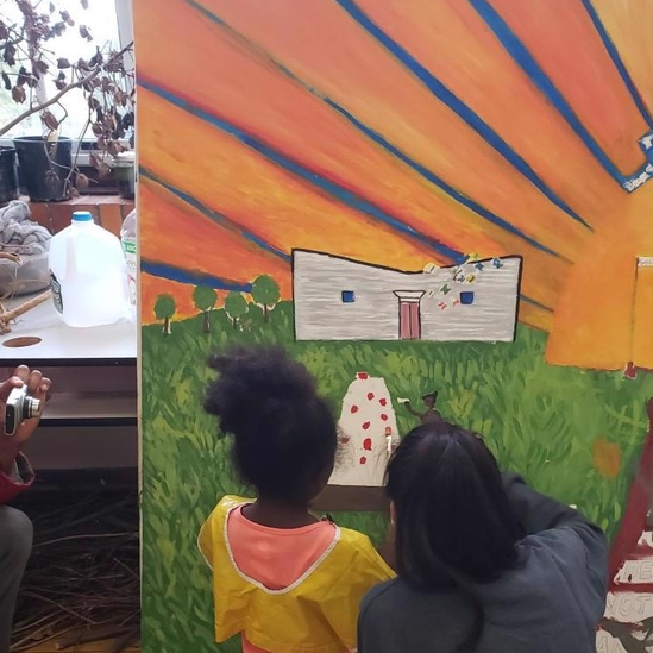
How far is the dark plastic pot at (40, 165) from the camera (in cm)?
207.2
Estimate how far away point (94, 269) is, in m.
1.753
